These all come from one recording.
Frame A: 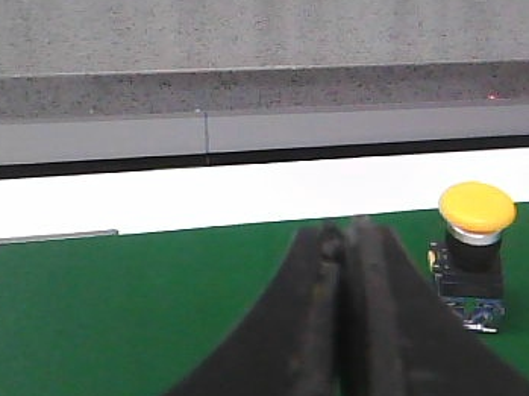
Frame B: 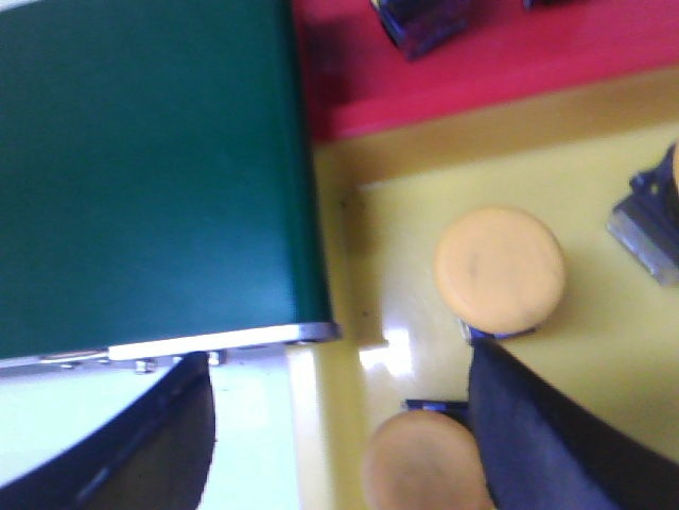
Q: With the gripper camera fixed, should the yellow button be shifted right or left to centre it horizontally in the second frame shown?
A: left
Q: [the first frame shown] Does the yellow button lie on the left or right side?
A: right
